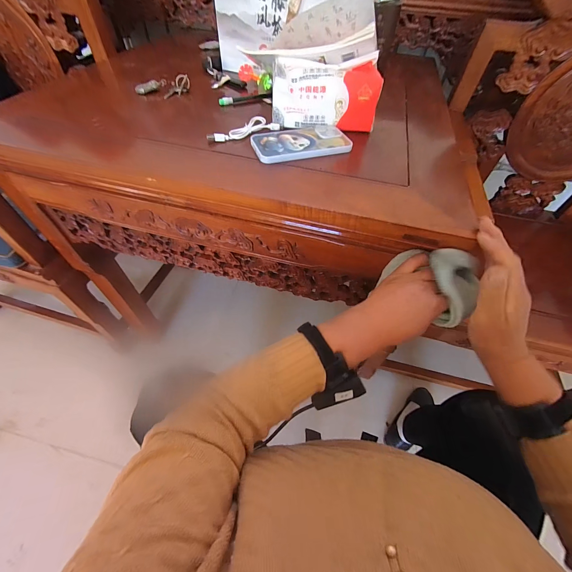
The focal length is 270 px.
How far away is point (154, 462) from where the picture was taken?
0.238m

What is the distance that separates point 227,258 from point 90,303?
635mm

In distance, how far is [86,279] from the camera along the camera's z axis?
800 millimetres

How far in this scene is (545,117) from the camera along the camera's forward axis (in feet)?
2.280

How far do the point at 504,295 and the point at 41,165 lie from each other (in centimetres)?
68.3

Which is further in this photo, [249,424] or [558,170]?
[558,170]

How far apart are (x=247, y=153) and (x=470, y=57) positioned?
2.099ft

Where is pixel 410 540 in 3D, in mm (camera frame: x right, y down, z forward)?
(97, 200, 210)

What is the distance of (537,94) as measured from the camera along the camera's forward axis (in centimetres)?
65.6

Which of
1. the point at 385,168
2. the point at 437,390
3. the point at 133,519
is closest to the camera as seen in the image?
the point at 133,519

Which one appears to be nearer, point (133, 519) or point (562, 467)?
point (133, 519)

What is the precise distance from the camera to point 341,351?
0.318 m

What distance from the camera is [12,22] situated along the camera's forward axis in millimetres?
730

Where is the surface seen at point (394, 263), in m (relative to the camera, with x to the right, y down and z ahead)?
(0.158, -0.034, 0.392)

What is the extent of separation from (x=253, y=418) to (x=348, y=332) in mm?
147

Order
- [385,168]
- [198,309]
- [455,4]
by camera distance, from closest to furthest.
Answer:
[385,168] → [455,4] → [198,309]

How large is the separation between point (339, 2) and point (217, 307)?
1086 millimetres

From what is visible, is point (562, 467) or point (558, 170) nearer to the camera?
point (562, 467)

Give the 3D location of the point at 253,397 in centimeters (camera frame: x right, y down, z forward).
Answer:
(-3.5, 12.0, 28.8)

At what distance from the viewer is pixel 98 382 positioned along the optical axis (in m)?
1.384

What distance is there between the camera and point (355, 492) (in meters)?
0.256

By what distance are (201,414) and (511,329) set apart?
34.4cm

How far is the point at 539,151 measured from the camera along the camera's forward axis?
0.756 meters
